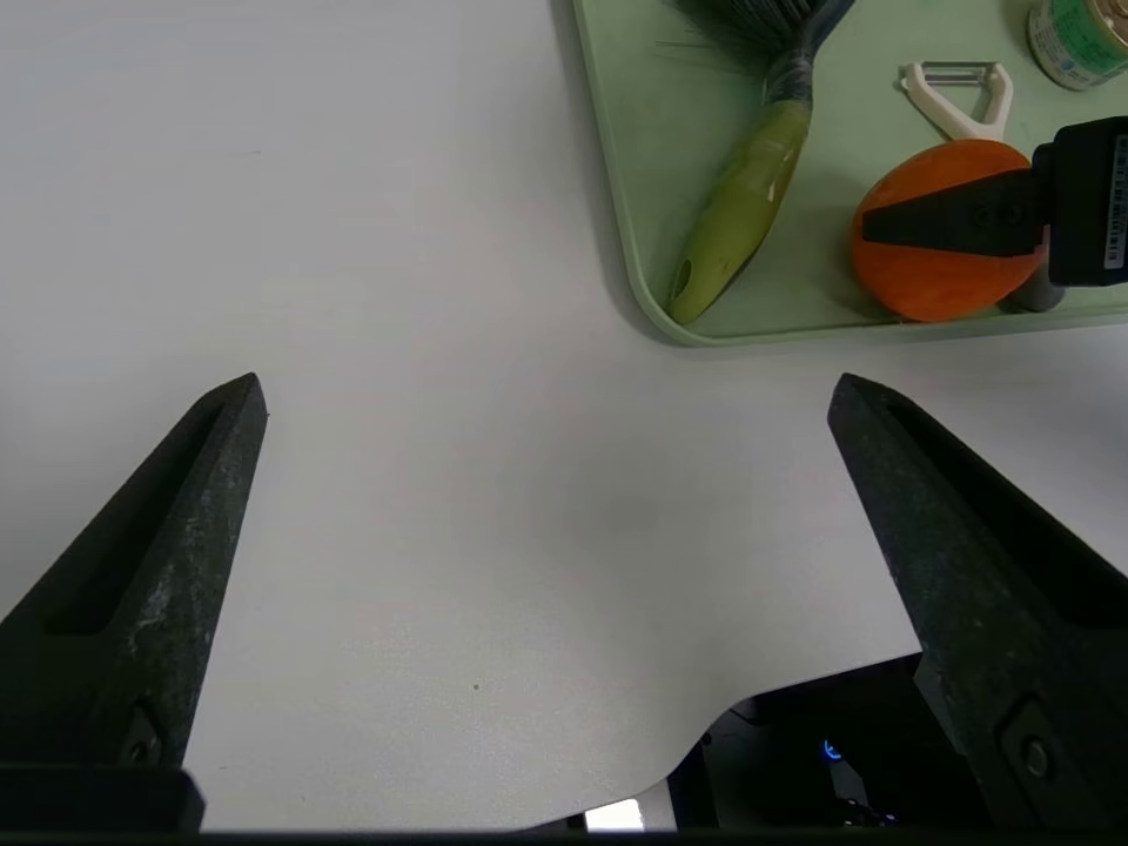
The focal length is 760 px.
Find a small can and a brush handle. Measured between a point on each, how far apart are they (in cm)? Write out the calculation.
Small can: at (1094, 37), depth ≈ 41.3 cm
Brush handle: at (750, 189), depth ≈ 31.8 cm
Gap in the image plane ≈ 25.1 cm
Depth gap = 41.3 - 31.8 = 9.5 cm
Total distance = √(gap in the image plane² + depth gap²) = √(25.1² + 9.5²) = 26.8 cm
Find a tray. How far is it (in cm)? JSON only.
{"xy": [671, 95], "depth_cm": 35.1}
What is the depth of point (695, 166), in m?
0.346
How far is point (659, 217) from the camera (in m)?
0.335
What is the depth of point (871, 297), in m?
0.361
